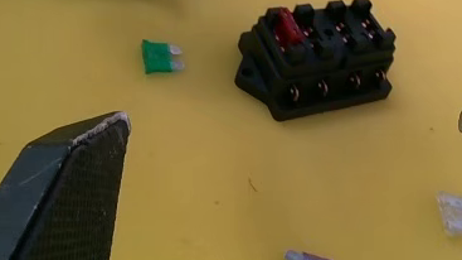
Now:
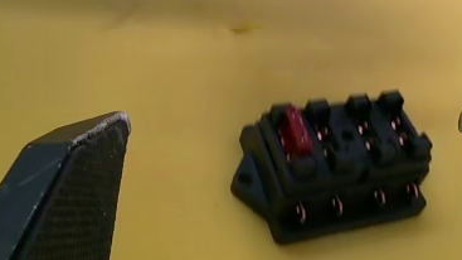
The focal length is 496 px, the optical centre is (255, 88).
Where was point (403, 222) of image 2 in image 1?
[374, 102]
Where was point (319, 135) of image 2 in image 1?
[305, 32]
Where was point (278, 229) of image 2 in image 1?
[276, 108]
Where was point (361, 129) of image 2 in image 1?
[339, 28]
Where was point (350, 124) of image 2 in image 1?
[330, 24]
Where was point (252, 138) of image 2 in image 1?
[250, 40]
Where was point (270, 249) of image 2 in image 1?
[270, 125]
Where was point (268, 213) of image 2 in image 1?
[267, 97]
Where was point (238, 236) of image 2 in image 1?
[245, 116]
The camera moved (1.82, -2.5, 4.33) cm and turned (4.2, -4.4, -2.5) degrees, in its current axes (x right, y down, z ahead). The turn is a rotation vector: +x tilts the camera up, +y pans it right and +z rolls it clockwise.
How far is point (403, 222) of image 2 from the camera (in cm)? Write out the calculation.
In image 1: (374, 102)
Lens distortion: small
Without the rotation = (374, 102) rotated by (-4.2, 4.4, 2.5) degrees = (414, 145)
Disparity in y = 145 - 222 = -77 px
Pixels from centre = 145 - 88 = 57 px
Depth = (focal length · move down - pixels from centre · move ahead) / disparity = (496 · (-2.5) - 57 · 4.33) / (-77) = (-1240 - 246.81) / (-77) = -1486.81 / (-77) = 19.3 cm
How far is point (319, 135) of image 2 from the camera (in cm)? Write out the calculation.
In image 1: (305, 32)
Lens distortion: small
Without the rotation = (305, 32) rotated by (-4.2, 4.4, 2.5) degrees = (345, 71)
Disparity in y = 71 - 135 = -64 px
Pixels from centre = 71 - 88 = -17 px
Depth = (focal length · move down - pixels from centre · move ahead) / disparity = (496 · (-2.5) - (-17) · 4.33) / (-64) = (-1240 - (-73.61)) / (-64) = -1166.39 / (-64) = 18.2 cm
